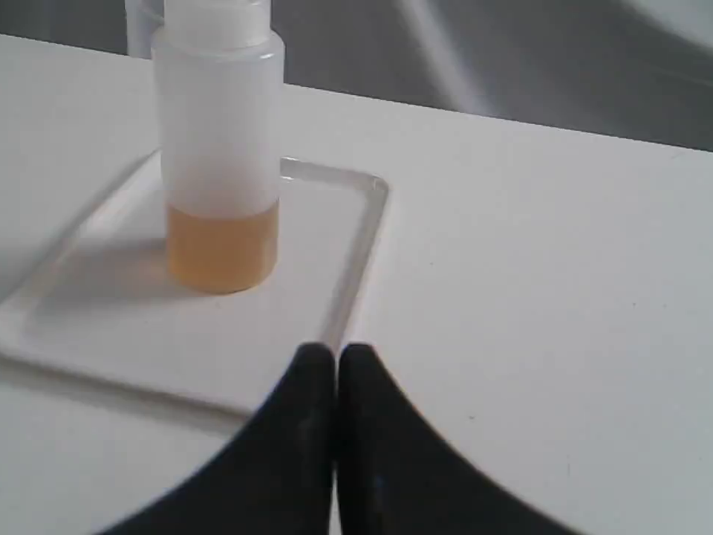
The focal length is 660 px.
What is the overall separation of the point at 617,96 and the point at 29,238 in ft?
3.63

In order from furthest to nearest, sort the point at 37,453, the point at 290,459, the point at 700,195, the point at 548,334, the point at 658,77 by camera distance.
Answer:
the point at 658,77 → the point at 700,195 → the point at 548,334 → the point at 37,453 → the point at 290,459

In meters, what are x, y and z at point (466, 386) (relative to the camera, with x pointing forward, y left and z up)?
(0.373, -0.061, -0.066)

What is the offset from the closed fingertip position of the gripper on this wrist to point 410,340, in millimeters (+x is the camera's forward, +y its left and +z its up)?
(275, -34, -20)

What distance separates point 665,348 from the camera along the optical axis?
422 millimetres

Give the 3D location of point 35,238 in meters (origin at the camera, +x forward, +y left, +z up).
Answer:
(0.424, 0.208, 0.019)

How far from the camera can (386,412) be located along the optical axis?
0.297ft

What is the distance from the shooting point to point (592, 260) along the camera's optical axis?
0.49m

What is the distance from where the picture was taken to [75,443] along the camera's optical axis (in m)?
0.31

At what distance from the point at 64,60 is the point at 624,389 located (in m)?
0.60

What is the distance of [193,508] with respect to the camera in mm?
65

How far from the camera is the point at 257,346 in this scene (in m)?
0.37

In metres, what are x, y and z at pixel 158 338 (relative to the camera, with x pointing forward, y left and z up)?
(0.368, 0.110, -0.040)

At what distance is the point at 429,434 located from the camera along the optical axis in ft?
0.28

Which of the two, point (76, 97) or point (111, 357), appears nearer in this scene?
point (111, 357)

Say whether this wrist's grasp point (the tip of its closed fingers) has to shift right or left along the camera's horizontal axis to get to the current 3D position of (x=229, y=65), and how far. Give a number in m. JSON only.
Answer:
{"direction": "left", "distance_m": 0.061}

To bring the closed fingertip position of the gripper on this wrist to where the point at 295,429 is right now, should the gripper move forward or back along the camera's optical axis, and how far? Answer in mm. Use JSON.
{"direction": "back", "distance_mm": 36}

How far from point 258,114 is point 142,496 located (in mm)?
195

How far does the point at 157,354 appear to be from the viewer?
359 mm

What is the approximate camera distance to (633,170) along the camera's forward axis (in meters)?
0.62

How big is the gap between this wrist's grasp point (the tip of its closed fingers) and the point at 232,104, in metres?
0.25

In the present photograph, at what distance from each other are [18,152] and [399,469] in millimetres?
520

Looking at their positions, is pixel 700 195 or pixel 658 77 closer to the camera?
pixel 700 195

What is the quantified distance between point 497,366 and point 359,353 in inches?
11.55

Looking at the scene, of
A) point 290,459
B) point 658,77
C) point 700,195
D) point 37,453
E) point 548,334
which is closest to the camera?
point 290,459

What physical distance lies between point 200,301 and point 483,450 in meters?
0.18

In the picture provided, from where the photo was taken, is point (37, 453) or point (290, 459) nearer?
point (290, 459)
